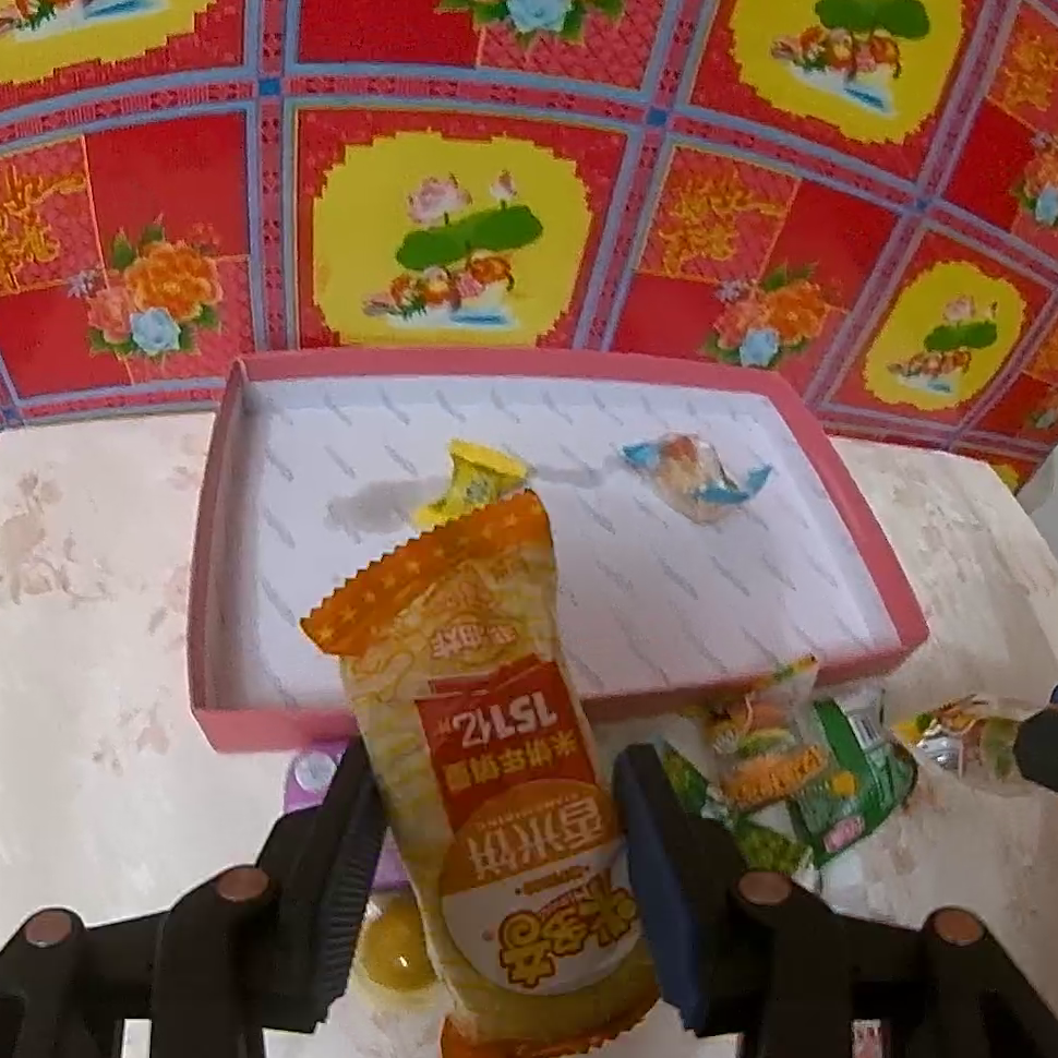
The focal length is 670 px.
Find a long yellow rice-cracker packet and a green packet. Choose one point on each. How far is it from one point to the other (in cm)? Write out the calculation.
Long yellow rice-cracker packet: pixel (442, 635), depth ≈ 11.8 cm
Green packet: pixel (865, 773), depth ≈ 19.5 cm
Gap across the image ≈ 14.5 cm
Depth gap = 19.5 − 11.8 = 7.7 cm
Total distance = √(gap across the image² + depth gap²) = √(14.5² + 7.7²) = 16.4 cm
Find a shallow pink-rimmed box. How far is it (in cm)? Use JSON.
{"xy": [326, 448], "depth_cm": 28.6}
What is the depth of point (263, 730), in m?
0.190
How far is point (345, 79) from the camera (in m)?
0.185
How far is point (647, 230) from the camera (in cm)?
25.7
